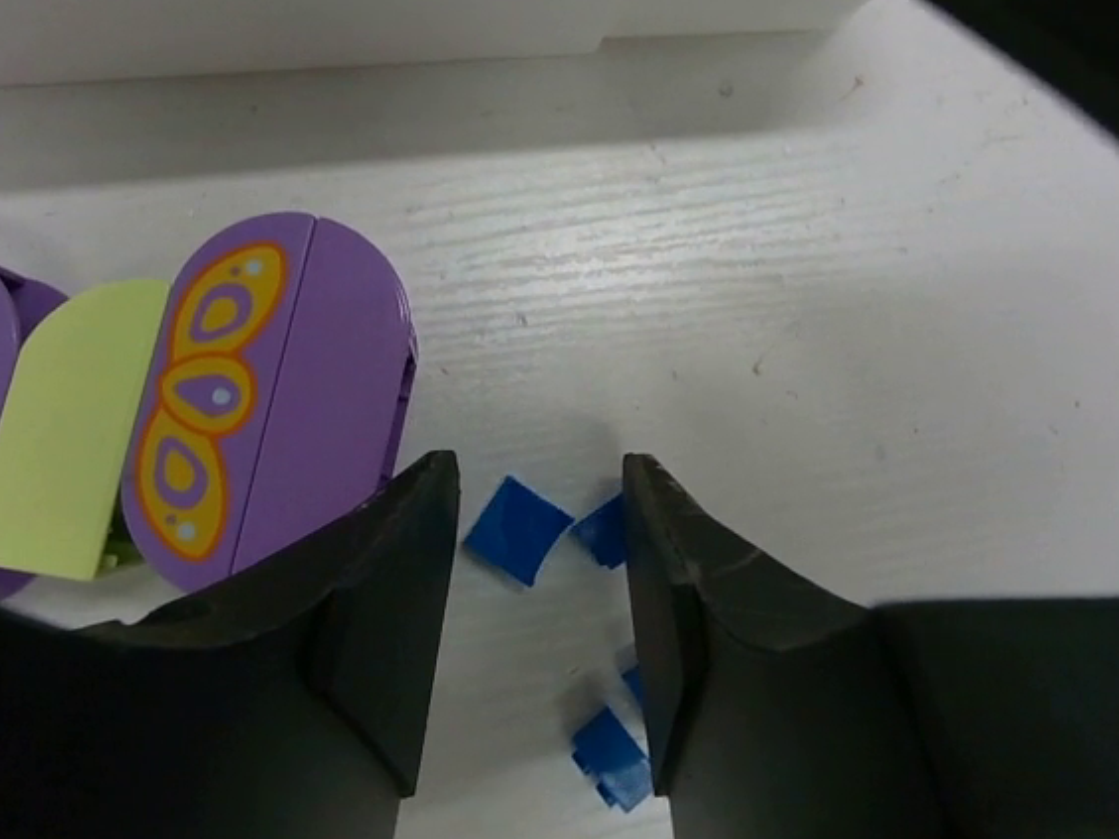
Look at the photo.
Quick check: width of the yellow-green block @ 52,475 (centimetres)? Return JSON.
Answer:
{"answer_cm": 1.9}
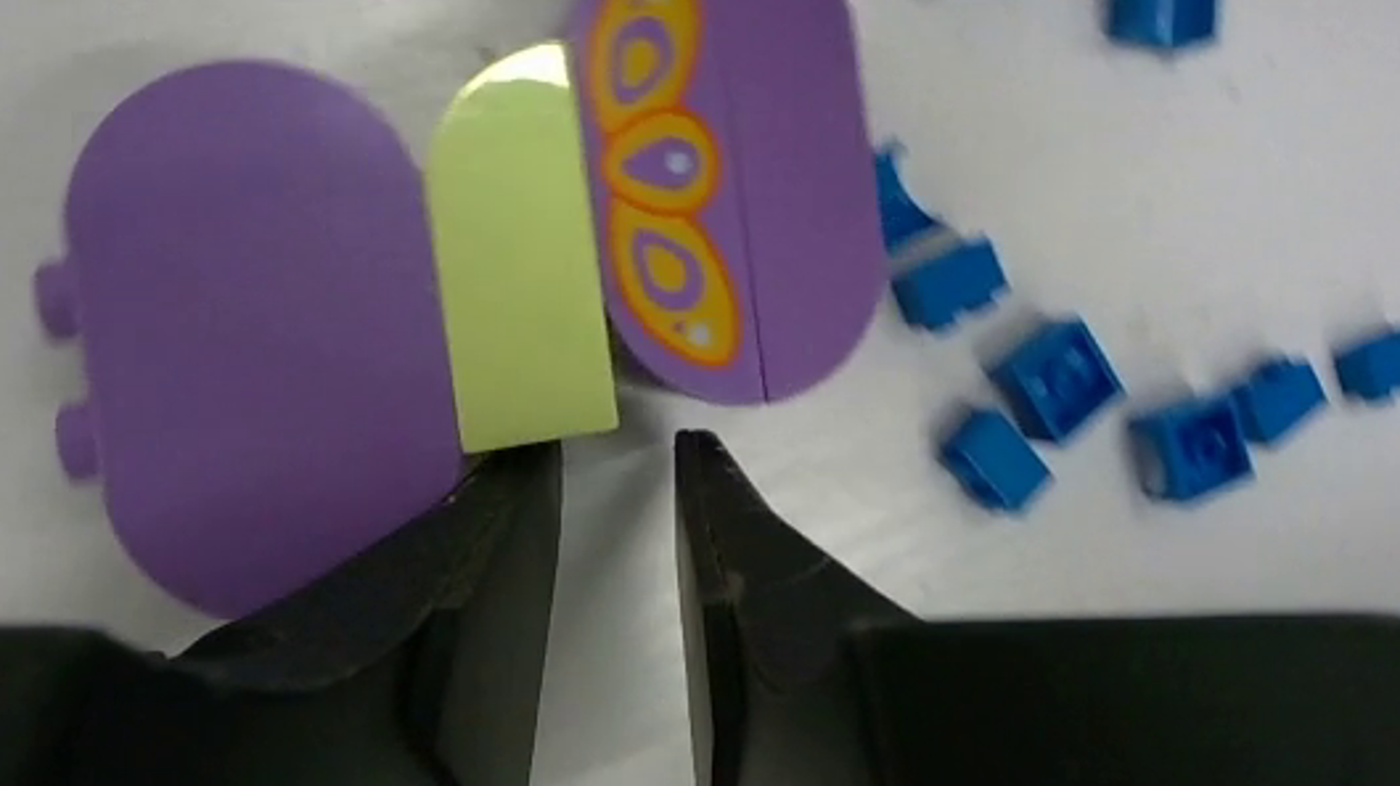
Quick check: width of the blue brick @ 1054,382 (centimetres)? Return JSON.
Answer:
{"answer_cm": 1.8}
